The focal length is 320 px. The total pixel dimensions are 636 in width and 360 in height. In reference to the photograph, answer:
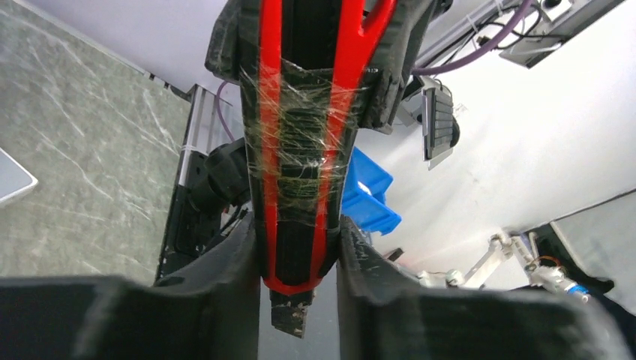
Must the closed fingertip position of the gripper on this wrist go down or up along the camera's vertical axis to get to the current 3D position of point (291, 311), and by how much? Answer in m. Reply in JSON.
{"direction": "down", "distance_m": 0.039}

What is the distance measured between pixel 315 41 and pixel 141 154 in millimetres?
510

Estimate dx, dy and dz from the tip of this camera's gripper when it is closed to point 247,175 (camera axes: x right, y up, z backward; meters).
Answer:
(-0.092, 0.026, -0.309)

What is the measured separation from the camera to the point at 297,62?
85 mm

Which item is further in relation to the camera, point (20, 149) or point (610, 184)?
point (610, 184)

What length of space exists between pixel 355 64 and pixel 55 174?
465 mm

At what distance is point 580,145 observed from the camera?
1.434 m

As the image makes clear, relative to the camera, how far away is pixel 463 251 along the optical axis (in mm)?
2258

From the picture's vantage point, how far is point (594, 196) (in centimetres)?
187.9

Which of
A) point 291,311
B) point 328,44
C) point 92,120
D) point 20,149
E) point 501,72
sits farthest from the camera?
point 501,72

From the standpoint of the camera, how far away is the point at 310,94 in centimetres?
8.6

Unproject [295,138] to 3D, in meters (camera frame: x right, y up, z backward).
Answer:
(-0.006, 0.013, -0.094)

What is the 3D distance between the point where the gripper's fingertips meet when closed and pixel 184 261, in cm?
38.6

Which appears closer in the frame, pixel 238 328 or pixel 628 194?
pixel 238 328

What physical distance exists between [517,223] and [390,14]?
233.5cm

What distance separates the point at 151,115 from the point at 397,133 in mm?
889

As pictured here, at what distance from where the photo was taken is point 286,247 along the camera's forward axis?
119mm

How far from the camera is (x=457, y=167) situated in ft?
4.770

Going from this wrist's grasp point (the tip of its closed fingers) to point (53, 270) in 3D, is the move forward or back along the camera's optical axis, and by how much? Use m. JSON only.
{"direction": "forward", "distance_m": 0.203}

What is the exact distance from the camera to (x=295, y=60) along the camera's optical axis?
0.084 m

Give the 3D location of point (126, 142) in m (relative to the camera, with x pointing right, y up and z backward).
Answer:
(-0.296, 0.061, -0.499)

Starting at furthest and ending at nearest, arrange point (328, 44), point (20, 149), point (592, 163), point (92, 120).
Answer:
point (592, 163) > point (92, 120) > point (20, 149) > point (328, 44)

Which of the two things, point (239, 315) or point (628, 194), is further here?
point (628, 194)

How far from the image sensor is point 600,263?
1.884 m

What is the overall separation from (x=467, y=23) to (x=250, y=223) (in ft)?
2.296

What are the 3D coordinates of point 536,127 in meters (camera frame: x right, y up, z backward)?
(0.888, 0.222, -1.298)

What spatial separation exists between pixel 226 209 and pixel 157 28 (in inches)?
14.20
